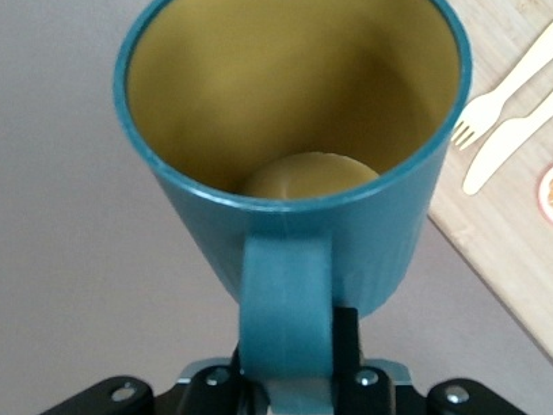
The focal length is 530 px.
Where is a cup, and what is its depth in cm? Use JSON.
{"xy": [292, 83], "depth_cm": 17.0}
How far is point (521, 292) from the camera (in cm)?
41.1
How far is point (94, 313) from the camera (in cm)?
40.3
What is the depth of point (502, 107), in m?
0.436
